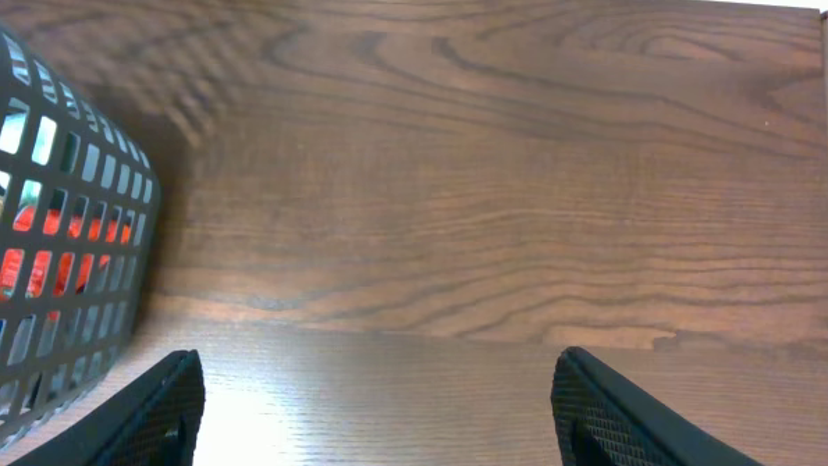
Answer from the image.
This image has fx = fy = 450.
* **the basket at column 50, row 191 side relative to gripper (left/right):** left
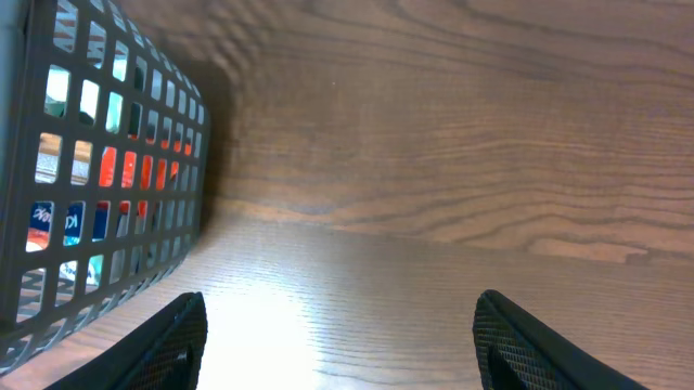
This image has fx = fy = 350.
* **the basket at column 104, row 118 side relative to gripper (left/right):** left
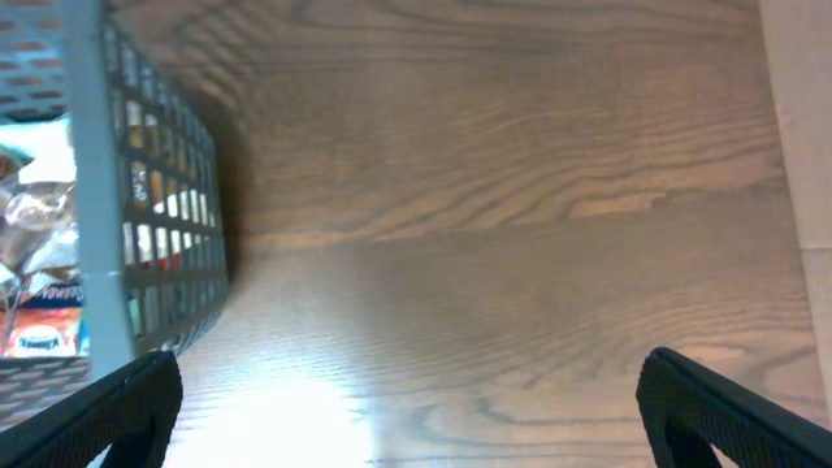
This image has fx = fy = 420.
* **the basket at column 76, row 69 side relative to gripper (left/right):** left
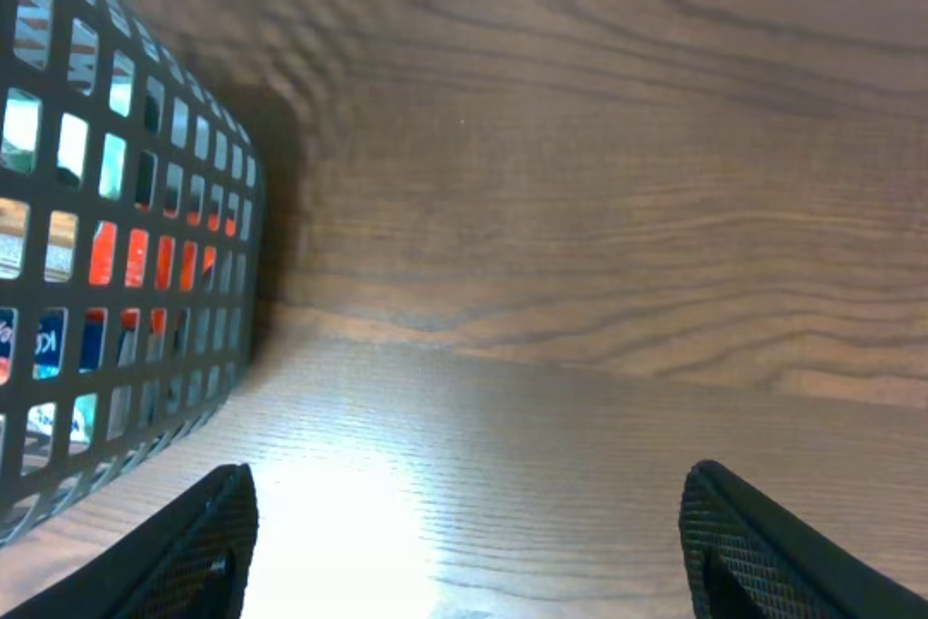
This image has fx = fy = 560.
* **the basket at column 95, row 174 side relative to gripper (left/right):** left
